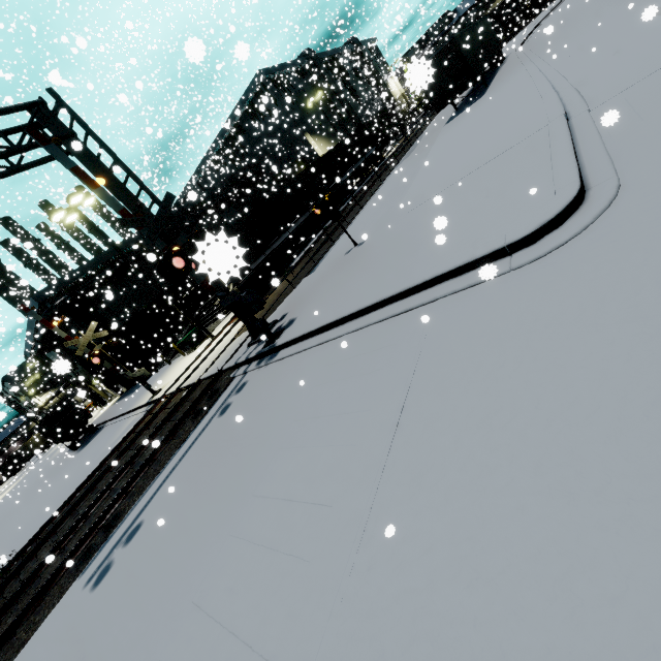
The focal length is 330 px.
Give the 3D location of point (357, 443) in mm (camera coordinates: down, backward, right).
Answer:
(1514, -4426, 367)

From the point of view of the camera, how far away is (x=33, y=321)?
29.5m

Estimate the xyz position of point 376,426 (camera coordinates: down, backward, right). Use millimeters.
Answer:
(1278, -4422, 615)

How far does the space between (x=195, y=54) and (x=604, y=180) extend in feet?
18.9

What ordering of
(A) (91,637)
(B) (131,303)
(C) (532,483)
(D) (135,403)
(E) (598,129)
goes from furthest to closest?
(B) (131,303) → (D) (135,403) → (E) (598,129) → (A) (91,637) → (C) (532,483)

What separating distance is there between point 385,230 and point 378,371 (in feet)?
23.3

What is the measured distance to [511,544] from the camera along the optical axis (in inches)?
95.2

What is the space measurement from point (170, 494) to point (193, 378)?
304 inches

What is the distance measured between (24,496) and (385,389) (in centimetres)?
3903

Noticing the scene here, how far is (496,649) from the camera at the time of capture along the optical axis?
207 cm

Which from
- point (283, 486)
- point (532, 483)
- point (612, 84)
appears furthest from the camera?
point (612, 84)

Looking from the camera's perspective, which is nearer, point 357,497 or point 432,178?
point 357,497

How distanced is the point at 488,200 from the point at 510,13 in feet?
211

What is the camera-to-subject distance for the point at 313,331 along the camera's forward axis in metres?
8.48

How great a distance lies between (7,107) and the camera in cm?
821

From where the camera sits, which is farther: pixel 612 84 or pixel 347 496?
pixel 612 84

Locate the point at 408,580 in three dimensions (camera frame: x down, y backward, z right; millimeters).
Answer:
(2051, -2707, 639)

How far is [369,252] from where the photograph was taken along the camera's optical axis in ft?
34.4

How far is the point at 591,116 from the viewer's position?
723 centimetres

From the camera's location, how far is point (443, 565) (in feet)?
8.59

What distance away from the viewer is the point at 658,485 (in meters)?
2.13

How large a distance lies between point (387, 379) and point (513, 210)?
3820mm

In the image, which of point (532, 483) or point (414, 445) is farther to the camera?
point (414, 445)
